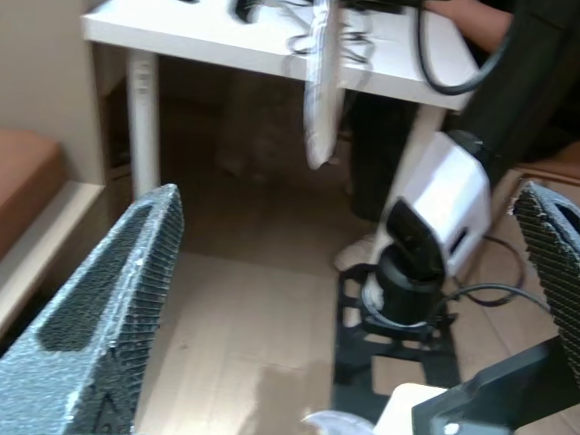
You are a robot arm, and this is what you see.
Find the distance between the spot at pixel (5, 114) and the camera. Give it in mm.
819 millimetres
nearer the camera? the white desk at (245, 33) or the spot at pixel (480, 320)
the white desk at (245, 33)
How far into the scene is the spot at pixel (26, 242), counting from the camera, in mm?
753 millimetres
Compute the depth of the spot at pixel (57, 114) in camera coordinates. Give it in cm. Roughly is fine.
81 centimetres
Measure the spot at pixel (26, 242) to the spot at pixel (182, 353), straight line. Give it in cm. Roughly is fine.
48 centimetres
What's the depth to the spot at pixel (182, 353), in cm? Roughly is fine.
113 centimetres
